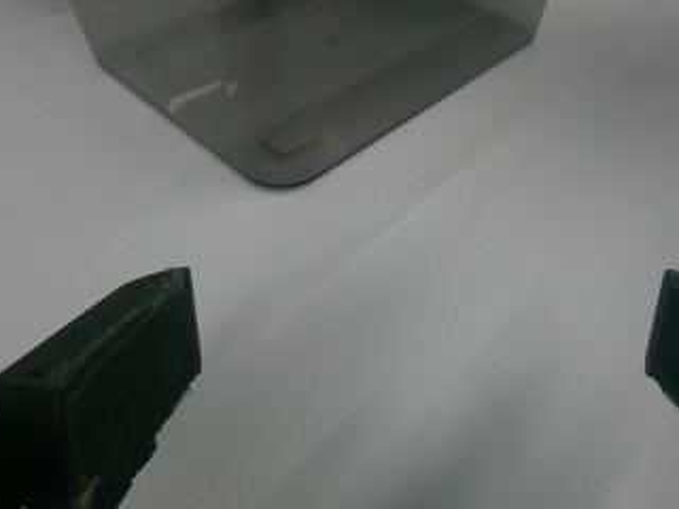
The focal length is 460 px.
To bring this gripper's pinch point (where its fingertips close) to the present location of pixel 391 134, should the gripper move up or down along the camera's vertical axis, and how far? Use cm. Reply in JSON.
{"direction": "up", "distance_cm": 6.7}

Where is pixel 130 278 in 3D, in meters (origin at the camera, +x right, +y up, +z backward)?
(-0.075, -0.009, -0.175)

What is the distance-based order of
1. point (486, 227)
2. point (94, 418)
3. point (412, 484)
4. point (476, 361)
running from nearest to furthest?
point (94, 418), point (412, 484), point (476, 361), point (486, 227)

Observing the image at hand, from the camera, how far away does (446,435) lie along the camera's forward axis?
0.14 m

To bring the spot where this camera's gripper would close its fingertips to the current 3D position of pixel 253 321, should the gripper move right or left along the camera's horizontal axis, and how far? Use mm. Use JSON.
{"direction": "left", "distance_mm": 50}

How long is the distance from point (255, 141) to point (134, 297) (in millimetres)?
153

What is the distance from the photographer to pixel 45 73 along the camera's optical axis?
0.843 feet

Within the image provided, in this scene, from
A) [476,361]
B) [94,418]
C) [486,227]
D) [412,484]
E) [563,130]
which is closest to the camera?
[94,418]

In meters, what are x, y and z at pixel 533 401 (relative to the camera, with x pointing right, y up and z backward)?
(0.063, -0.048, -0.143)

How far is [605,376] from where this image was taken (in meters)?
0.15

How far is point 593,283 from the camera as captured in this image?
17.1 centimetres

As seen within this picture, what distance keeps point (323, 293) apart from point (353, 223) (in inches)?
1.41

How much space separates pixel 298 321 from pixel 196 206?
7.0 cm

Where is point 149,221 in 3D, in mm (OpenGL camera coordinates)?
(-75, 13, -192)

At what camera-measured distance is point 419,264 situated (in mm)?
177

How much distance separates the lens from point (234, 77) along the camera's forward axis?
0.819ft

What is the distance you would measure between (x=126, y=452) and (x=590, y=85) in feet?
0.94

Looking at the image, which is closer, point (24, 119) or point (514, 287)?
point (514, 287)

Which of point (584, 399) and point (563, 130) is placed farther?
point (563, 130)

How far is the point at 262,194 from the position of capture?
0.20m

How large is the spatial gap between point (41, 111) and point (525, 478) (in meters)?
0.26

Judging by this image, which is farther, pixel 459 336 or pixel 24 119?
pixel 24 119

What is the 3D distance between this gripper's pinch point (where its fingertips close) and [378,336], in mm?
51

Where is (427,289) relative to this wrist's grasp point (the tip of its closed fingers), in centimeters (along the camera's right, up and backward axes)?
(1.3, -0.6, -5.8)

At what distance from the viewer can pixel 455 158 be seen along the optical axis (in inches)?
8.48

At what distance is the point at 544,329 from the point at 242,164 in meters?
0.14

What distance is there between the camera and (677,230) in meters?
0.19
